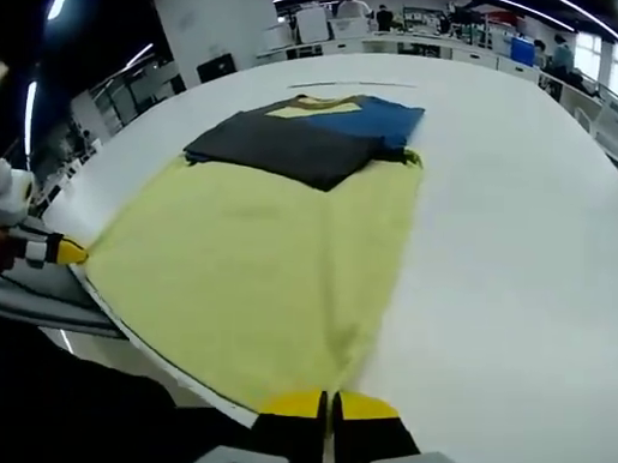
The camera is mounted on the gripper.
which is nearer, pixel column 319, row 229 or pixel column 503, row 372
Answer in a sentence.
Of pixel column 319, row 229 and pixel column 503, row 372, the one in front from the camera's view is pixel column 503, row 372.
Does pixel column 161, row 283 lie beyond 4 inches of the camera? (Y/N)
Y.
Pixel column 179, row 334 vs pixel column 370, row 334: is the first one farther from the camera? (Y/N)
Y.
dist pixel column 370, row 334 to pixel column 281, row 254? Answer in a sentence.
distance from pixel column 370, row 334 to pixel column 281, row 254 is roughly 3.1 inches
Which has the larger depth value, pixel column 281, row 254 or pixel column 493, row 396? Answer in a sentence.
Out of pixel column 281, row 254 and pixel column 493, row 396, the one further from the camera is pixel column 281, row 254.
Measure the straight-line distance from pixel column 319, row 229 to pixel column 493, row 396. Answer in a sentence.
Measured point to point, pixel column 319, row 229 and pixel column 493, row 396 are 5.9 inches apart.
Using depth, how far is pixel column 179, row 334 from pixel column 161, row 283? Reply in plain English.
Straight-line distance, pixel column 179, row 334 to pixel column 161, row 283: 2.1 inches.
